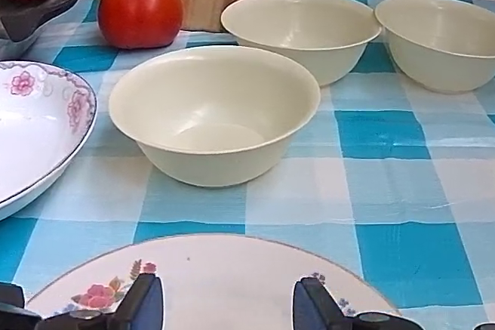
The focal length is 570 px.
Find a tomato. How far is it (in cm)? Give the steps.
Pixel: (139, 7)
Opposite edges: (98, 12), (182, 8)
Size in the image = √((182 − 98)² + (12 − 8)²) = 84 px
Physical size ≈ 7.0 cm
Depth = focal length × physical size / size in the image = 570 × 7.0 / 84 = 47.5 cm
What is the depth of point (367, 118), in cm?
37.3
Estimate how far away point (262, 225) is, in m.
0.29
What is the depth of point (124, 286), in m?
0.24
